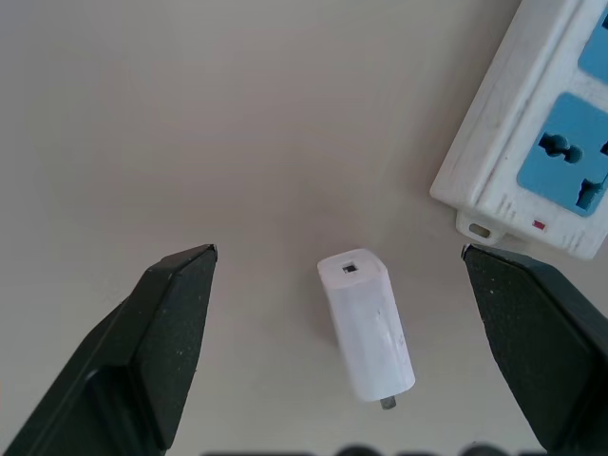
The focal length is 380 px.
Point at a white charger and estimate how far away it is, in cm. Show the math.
Pixel: (365, 324)
Opposite edges: (338, 337), (400, 319)
Size in pixels = √((400 - 338)² + (337 - 319)²) = 65 px
Actual size ≈ 2.5 cm
Distance from the camera = focal length × actual size / size in pixels = 380 × 2.5 / 65 = 14.6 cm
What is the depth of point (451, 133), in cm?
15.8
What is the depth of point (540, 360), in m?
0.07
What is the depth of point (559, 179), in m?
0.13
